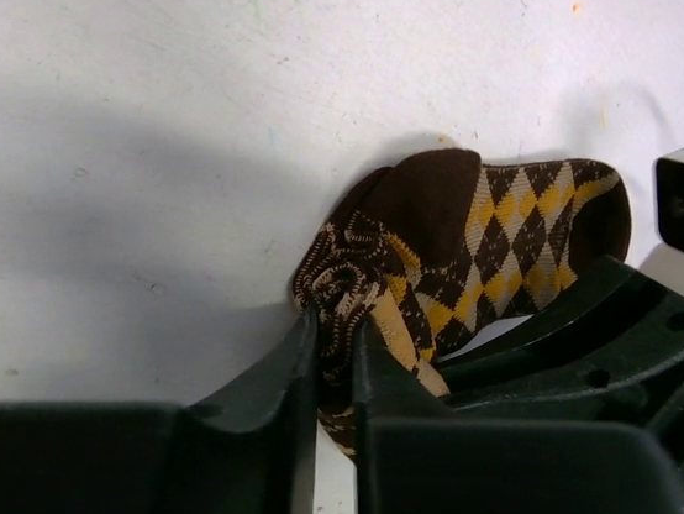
How far would I have to move to get from the socks @ (461, 250) to the point at (322, 431) in a straight line? [inches] No need to be exact. Answer in a sentence.
The point at (322, 431) lies at a distance from the socks @ (461, 250) of about 4in.

Range to the socks @ (461, 250)? [inches] No need to be exact. Tell me briefly.
In camera coordinates, the socks @ (461, 250) have a depth of 8in.

The point at (380, 158) is how far from the camera? [inches] No need to be exact. Answer in a sentence.
From the viewpoint of this photo, the point at (380, 158) is 7in away.

Depth check: which is nearer the camera, the point at (390, 223) or the point at (263, 45)? Answer in a sentence.
In this photo, of the point at (390, 223) and the point at (263, 45), the one closer to the camera is the point at (263, 45).

